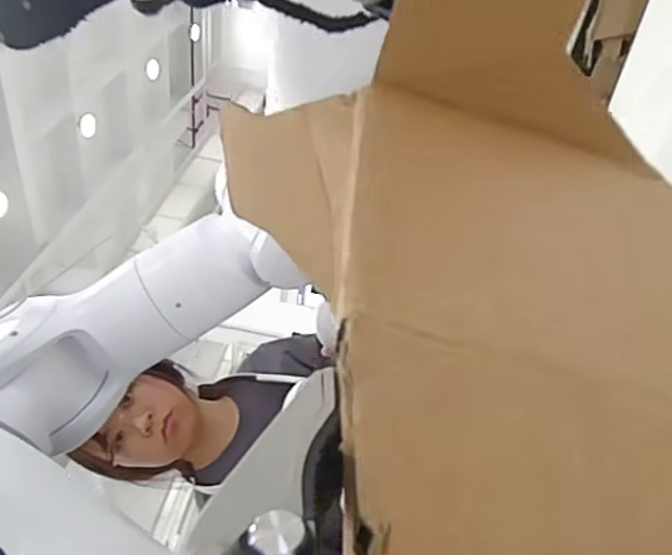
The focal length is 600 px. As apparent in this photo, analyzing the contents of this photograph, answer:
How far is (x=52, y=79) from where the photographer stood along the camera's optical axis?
5.688 m

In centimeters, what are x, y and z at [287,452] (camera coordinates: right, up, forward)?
(-0.9, -2.9, 9.9)

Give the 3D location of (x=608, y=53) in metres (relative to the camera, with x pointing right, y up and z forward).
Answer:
(0.435, 0.364, 0.984)

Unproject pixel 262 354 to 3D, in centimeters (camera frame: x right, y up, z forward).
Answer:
(-13.2, -13.0, 101.5)

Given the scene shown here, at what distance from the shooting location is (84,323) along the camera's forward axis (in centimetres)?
54.0

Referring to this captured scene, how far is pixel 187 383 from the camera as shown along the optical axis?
37.02 inches

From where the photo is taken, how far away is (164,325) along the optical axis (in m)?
0.553

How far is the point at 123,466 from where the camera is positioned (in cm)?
84.8

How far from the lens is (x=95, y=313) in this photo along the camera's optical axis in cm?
54.6

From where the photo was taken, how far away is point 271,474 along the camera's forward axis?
0.313 feet

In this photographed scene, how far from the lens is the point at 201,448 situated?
0.895 meters

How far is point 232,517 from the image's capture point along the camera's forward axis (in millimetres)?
88
